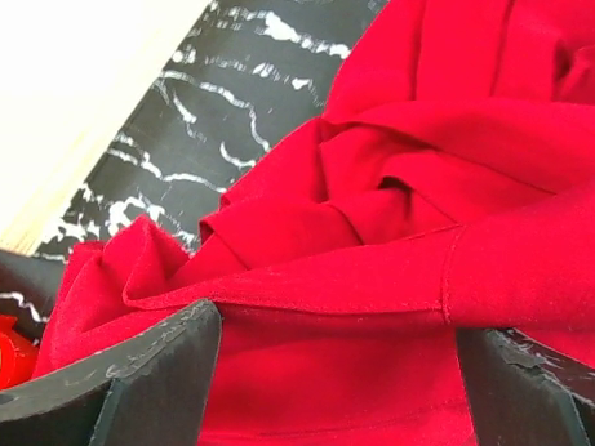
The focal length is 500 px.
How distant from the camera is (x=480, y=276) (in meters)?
0.127

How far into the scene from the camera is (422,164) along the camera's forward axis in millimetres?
305

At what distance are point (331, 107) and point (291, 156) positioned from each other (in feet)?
0.142

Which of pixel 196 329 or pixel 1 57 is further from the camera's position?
pixel 1 57

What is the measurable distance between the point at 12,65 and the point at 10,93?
0.026 meters

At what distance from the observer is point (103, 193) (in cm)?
40.0

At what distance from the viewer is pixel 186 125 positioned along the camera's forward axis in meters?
0.403

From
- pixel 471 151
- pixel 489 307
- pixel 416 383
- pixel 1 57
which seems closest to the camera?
pixel 489 307

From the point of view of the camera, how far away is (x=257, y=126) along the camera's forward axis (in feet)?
1.284

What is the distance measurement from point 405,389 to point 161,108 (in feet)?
1.041

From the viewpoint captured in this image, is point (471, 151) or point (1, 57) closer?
point (471, 151)

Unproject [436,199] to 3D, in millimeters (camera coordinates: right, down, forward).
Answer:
(83, -14, 295)

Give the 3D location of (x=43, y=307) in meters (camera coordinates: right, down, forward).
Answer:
(-0.186, 0.063, 0.384)

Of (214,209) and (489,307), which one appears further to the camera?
(214,209)

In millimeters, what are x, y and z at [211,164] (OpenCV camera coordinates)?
(-64, -44, 390)

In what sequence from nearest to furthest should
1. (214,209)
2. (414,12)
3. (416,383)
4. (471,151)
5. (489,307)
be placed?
(489,307) → (416,383) → (471,151) → (414,12) → (214,209)

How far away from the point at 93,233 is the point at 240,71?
6.62 inches

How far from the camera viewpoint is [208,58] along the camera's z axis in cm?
41.6

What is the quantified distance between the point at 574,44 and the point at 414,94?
110mm

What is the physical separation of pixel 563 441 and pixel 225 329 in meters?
0.110

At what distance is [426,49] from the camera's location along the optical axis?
0.322 m

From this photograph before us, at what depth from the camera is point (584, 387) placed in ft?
0.260

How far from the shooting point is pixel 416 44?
332 millimetres
